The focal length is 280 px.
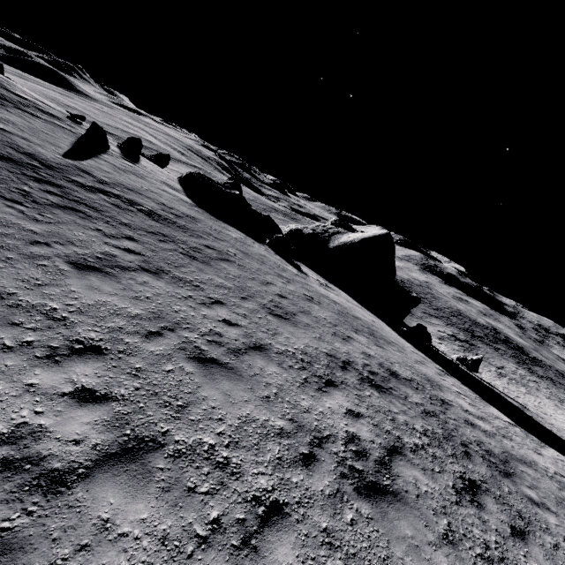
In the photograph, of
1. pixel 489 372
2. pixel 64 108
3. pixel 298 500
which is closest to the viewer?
pixel 298 500

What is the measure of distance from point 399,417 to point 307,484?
4.47 metres

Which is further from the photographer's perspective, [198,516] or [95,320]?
[95,320]

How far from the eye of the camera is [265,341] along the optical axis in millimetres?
8234

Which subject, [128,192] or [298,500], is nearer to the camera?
[298,500]

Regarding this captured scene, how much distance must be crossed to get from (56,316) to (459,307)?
83345mm

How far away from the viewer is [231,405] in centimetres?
555

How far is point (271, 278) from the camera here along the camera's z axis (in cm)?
1348

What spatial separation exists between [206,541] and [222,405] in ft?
7.01

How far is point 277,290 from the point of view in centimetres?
1231

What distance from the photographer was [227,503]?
3.98 metres

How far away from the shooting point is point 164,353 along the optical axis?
5.94m

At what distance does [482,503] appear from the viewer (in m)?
6.52

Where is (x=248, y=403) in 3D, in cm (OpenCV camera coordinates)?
(-70, 248, 582)

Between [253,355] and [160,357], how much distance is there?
2384mm

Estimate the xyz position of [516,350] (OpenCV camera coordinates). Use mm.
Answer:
(50404, 14523, 60750)

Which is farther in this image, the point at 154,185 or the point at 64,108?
the point at 64,108

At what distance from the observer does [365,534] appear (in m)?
4.52

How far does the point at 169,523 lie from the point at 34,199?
10366mm

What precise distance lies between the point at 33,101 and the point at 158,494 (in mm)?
30608

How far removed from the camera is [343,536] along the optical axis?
4340 mm

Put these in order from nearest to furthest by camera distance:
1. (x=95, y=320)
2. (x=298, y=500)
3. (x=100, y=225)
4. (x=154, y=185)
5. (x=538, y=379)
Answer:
1. (x=298, y=500)
2. (x=95, y=320)
3. (x=100, y=225)
4. (x=154, y=185)
5. (x=538, y=379)

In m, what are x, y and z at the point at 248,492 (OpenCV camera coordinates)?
(-0.51, 3.15, 4.25)
